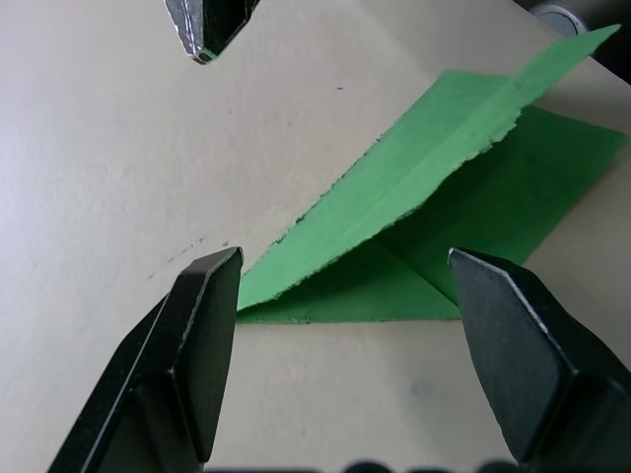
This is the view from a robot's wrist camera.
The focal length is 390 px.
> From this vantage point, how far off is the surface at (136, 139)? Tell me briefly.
Looking through the camera, the surface at (136, 139) is about 19.5 centimetres away.
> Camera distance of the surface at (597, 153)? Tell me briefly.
Seen from the camera, the surface at (597, 153) lies at a depth of 12.9 centimetres.
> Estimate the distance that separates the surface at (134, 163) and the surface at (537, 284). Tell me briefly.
The estimated distance from the surface at (537, 284) to the surface at (134, 163) is 17.8 centimetres.
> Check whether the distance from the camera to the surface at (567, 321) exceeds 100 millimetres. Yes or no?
No
